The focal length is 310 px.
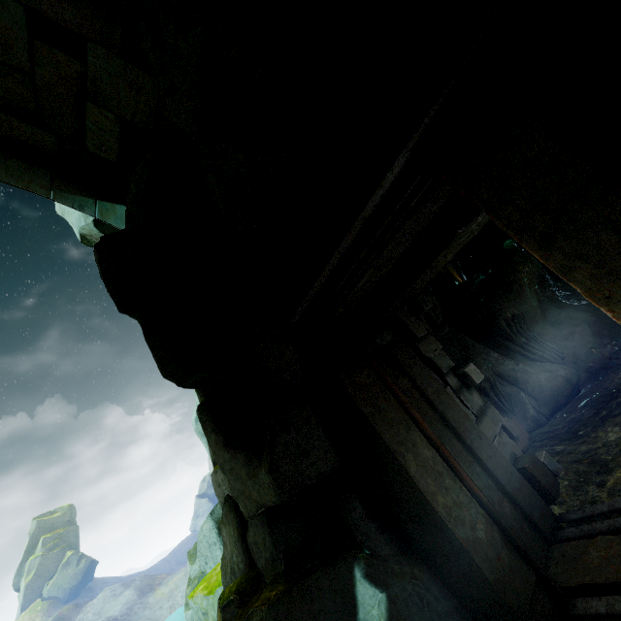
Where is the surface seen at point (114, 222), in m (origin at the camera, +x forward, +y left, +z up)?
(5.52, 3.48, 1.56)

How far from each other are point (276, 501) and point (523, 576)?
94.6 inches

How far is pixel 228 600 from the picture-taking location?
13.3 ft

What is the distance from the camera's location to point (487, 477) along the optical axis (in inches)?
152

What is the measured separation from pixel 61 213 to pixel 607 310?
1019 centimetres

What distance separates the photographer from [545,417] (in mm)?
7145

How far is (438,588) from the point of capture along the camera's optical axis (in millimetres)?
3020

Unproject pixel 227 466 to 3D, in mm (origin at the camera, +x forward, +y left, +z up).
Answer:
(3709, 991, -1860)

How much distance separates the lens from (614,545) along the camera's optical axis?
9.90 ft

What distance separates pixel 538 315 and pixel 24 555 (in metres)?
85.5

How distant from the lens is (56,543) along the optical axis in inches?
2219

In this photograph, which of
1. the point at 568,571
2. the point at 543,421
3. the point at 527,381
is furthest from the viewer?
the point at 527,381

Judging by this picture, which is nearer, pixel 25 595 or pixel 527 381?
pixel 527 381

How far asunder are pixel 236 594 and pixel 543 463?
15.2 feet

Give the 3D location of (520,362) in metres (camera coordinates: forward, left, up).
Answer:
(8.43, -5.70, -1.41)

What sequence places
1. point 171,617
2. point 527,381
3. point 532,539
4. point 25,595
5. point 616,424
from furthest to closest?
point 25,595 > point 171,617 > point 527,381 > point 616,424 > point 532,539

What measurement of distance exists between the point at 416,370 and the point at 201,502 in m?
77.5

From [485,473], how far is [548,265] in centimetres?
311

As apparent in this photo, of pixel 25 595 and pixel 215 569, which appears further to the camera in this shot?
pixel 25 595

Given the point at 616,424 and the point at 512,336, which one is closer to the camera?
the point at 616,424

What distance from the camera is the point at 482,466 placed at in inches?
156

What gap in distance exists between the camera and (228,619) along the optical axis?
411 centimetres

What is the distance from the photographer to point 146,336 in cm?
378
